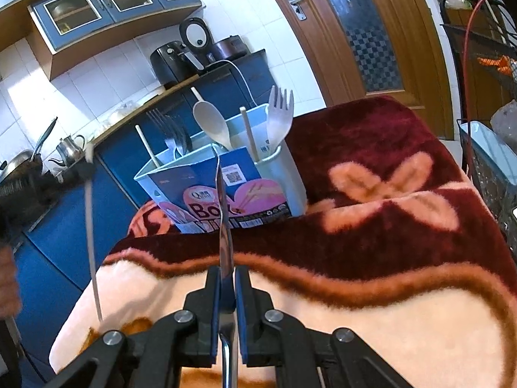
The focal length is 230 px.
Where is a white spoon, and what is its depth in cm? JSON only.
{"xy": [211, 124], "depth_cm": 25.0}
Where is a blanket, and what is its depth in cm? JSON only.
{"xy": [395, 290], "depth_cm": 12.8}
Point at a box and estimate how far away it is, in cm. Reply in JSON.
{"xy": [281, 176], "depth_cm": 22.5}
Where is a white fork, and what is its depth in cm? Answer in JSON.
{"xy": [280, 117], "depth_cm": 20.6}
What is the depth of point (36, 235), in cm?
57.6
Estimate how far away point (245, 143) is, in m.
0.27
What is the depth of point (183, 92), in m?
0.92
